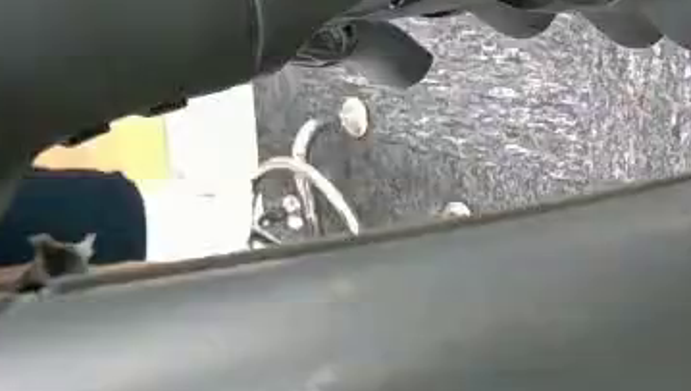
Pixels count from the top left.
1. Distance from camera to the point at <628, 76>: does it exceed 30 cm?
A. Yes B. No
A. Yes
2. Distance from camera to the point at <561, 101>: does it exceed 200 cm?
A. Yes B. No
B. No
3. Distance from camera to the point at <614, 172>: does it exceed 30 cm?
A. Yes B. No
A. Yes
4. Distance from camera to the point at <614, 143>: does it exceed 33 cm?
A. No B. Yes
B. Yes
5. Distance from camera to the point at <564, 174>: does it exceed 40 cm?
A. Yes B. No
A. Yes
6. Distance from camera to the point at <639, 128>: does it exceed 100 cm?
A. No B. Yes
A. No
